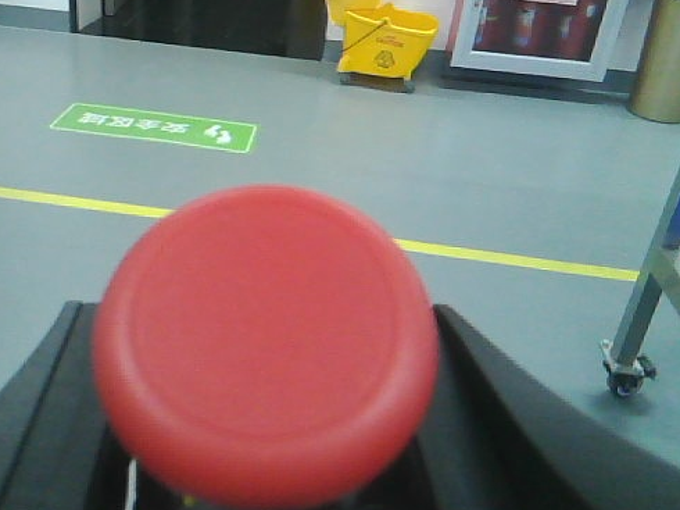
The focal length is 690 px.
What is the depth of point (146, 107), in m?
2.918
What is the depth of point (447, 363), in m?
0.110
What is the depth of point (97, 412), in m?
0.112
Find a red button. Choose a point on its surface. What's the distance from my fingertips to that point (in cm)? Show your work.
Where the fingertips would meet: at (258, 343), depth ~ 12.0 cm
Red button: at (265, 328), depth ~ 8.3 cm
Forward = object depth - fingertip depth = 8.3 - 12.0 = -3.7 cm
Right of the fingertips ~ 0.1 cm
Down from the fingertips ~ -1.1 cm
Straight-line distance = sqrt(forward**2 + right**2 + down**2) = sqrt((-3.7)**2 + 0.1**2 + (-1.1)**2) = 3.9 cm
